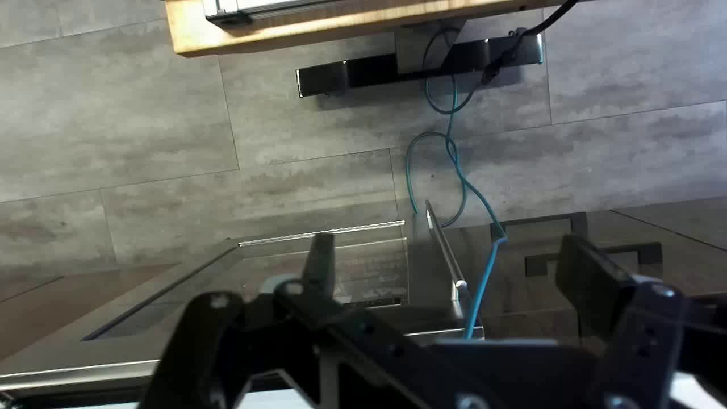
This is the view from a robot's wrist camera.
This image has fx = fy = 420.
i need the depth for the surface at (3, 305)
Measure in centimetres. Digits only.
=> 114.5
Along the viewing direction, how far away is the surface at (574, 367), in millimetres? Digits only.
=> 88
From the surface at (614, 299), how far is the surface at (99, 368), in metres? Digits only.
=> 0.540
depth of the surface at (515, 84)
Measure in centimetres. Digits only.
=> 117.3
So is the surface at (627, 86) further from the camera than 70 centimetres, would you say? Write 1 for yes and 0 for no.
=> 1
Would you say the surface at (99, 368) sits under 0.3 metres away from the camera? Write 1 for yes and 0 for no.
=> 0
